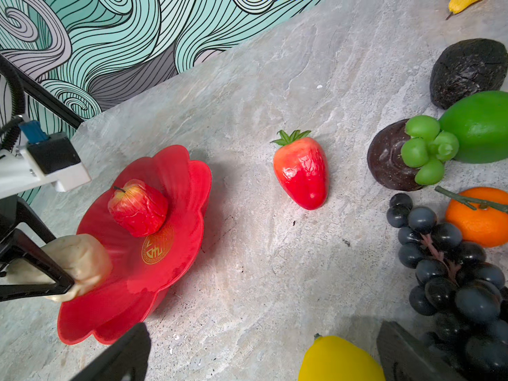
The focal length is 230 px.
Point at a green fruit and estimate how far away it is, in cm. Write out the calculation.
Location: (495, 122)
Edges: (479, 92), (507, 157)
Span in the image = sqrt((507 - 479)^2 + (157 - 92)^2) = 71 px
Actual span ≈ 5.4 cm
Distance = focal length * actual span / span in the image = 230 * 5.4 / 71 = 17.5 cm
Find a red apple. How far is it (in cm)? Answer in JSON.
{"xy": [138, 204], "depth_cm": 30.5}
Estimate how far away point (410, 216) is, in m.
0.176
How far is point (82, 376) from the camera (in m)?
0.065
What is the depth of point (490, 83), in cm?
19.8
